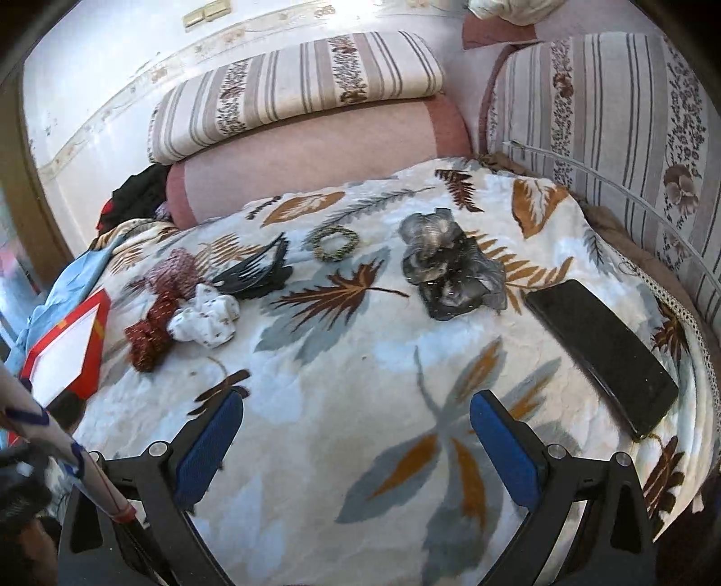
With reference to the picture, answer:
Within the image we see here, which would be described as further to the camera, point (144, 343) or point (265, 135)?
point (265, 135)

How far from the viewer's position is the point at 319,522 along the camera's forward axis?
12.0 cm

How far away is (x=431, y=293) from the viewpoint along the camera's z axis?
22.3 cm

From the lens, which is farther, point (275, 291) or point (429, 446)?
point (275, 291)

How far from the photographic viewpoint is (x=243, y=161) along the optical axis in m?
0.542

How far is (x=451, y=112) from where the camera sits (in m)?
0.515

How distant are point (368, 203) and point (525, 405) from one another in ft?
1.231

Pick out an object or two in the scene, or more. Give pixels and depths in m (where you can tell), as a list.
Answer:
- leopard hair tie (336, 244)
- black phone (600, 352)
- grey sheer scrunchie (451, 266): 0.207 m

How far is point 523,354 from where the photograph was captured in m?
0.171

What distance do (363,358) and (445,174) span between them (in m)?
0.428

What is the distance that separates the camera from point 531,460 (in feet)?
0.197

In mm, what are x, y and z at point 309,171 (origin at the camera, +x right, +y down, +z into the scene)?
(-105, -315, 564)

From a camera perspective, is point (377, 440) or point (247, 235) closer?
point (377, 440)

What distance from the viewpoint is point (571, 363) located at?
0.151 m

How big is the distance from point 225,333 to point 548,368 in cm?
27.1

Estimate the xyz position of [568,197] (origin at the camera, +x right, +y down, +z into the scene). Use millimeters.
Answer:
(283, -152, 265)

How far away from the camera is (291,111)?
18.19 inches

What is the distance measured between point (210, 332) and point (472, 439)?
22.9 centimetres
